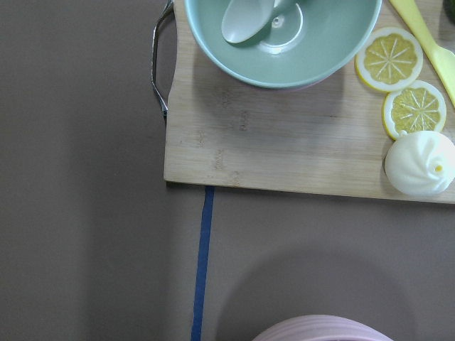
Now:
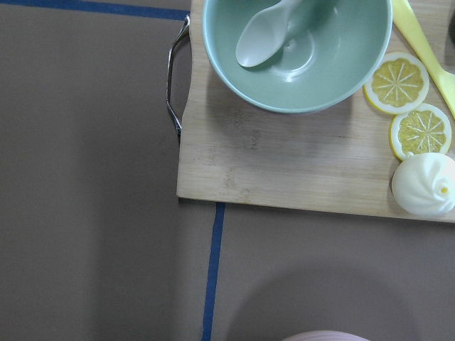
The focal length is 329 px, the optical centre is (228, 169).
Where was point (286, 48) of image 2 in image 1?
[274, 23]
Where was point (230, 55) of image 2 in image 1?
[216, 32]
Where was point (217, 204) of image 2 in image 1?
[206, 188]
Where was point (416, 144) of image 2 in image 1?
[410, 123]
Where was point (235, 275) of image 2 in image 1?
[226, 261]
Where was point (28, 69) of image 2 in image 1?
[7, 50]
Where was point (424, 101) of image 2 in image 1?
[418, 78]
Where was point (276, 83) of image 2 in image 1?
[264, 59]
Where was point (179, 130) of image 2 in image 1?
[165, 111]
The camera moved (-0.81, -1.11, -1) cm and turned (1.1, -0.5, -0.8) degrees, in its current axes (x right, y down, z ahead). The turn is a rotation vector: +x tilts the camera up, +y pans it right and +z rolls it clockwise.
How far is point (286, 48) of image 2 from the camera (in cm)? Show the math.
Match in image 1: (274, 23)
Lens distortion: small
With the camera's turn undone = (274, 23) rotated by (-1.1, 0.5, 0.8) degrees = (279, 31)
Disparity in y = 31 - 48 = -17 px
Pixels from centre = 31 - 169 = -138 px
Depth = (focal length * move down - pixels from centre * move ahead) / disparity = (329 * (-1.11) - (-138) * (-1)) / (-17) = (-365.19 - 138) / (-17) = -503.19 / (-17) = 29.6 cm
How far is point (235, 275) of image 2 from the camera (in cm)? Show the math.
Match in image 1: (226, 261)
Lens distortion: small
With the camera's turn undone = (226, 261) rotated by (-1.1, 0.5, 0.8) degrees = (228, 268)
Disparity in x = 228 - 235 = -7 px, too small to triangulate
Estimated depth: about 33.2 cm
